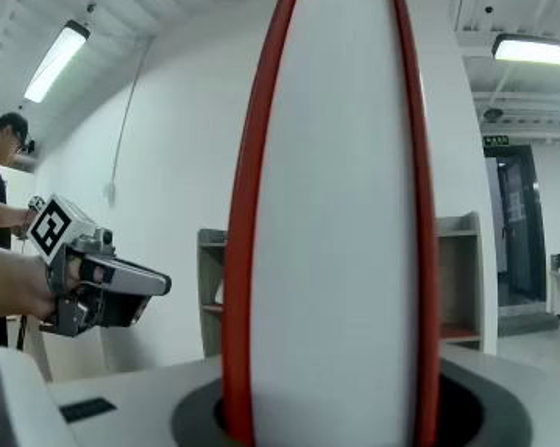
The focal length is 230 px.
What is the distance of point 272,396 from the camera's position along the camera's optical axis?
62mm

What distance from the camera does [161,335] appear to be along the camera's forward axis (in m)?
1.113

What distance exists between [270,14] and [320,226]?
4.910ft

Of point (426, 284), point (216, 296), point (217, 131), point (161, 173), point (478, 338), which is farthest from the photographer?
point (161, 173)

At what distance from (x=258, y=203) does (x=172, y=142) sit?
1327mm

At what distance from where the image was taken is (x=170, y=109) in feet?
4.135

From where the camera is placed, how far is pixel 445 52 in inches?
24.30

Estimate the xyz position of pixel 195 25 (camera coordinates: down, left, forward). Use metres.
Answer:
(-1.309, 0.652, 1.349)

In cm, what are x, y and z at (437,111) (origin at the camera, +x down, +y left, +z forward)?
(-38.7, -50.8, 62.1)

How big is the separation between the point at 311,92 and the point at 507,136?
132.03 inches

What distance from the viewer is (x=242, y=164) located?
0.071 m

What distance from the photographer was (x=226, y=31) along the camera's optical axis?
46.39 inches

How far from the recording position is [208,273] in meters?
0.865

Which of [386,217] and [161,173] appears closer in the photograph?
[386,217]

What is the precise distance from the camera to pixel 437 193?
604mm

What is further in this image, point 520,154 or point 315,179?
point 520,154

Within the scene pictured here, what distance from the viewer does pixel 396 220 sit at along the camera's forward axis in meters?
0.062

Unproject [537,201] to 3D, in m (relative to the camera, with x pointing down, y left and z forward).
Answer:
(-0.281, -3.307, 1.899)

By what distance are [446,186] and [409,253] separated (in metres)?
0.718

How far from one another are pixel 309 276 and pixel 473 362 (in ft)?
0.226

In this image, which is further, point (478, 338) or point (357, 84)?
point (478, 338)

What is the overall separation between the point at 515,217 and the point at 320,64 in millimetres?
4058

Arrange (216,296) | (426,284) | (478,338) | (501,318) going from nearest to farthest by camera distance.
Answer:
(426,284) → (478,338) → (216,296) → (501,318)
